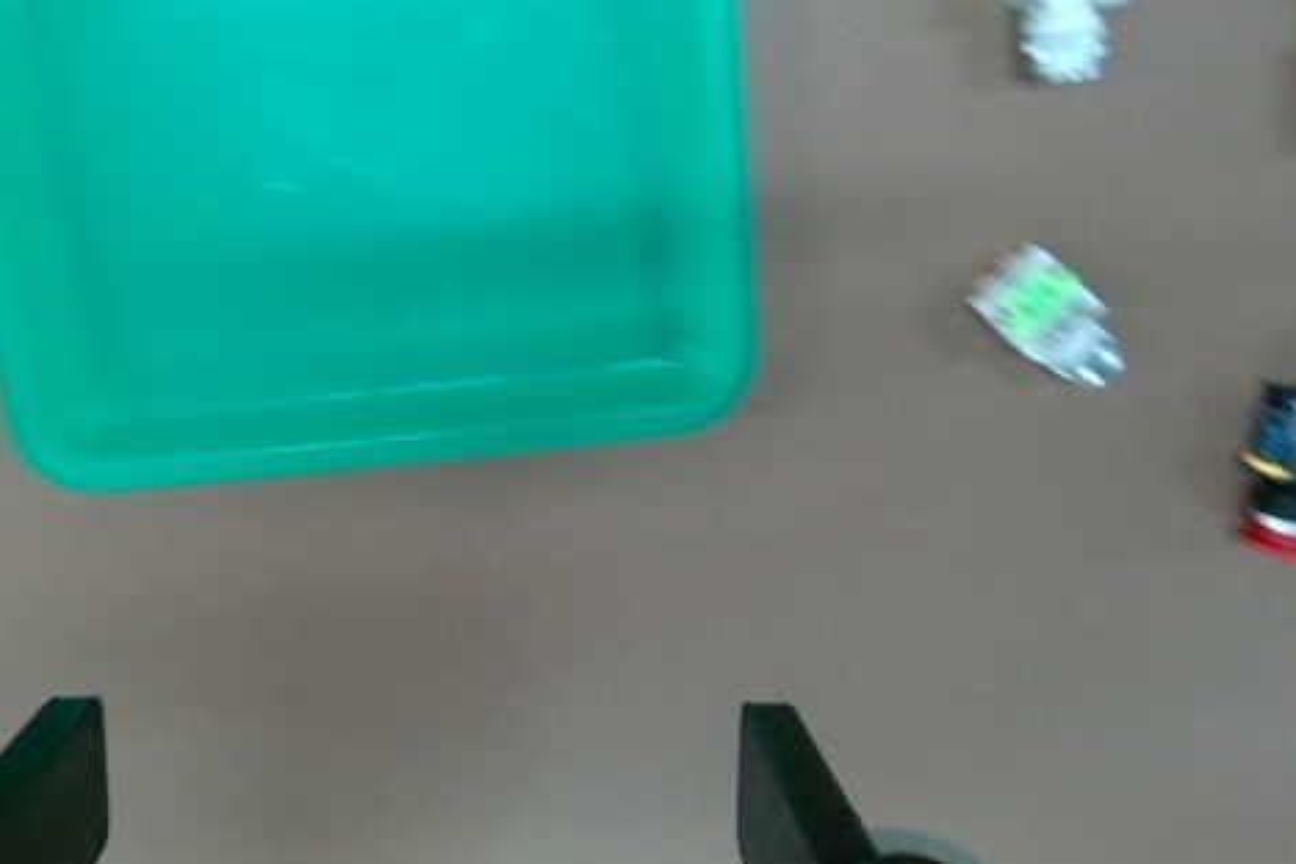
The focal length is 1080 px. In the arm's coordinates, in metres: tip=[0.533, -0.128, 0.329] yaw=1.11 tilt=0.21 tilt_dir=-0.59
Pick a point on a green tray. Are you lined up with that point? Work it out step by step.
Green tray: pixel (339, 128)
Spot straight below the gripper: (488, 244)
Error right in the picture ≈ -0.064 m
Error up in the picture ≈ 0.052 m
Picture right, in the arm's axes = (cos(yaw), sin(yaw)) = (cos(1.11), sin(1.11)) = (0.445, 0.896)
Picture up, in the arm's axes = (-sin(yaw), cos(yaw)) = (-0.896, 0.445)
Move = error right × picture right + error up × picture up = -0.064 × (0.445, 0.896) + 0.052 × (-0.896, 0.445) = (-0.075, -0.034) m
New position = tip + move = (0.533, -0.128) + (-0.075, -0.034) = (0.458, -0.162) m
Length of the move = √((-0.075)² + (-0.034)²) = 0.082 m
Lined up (within 0.02 m)? 0.082 ≥ 0.02, so no
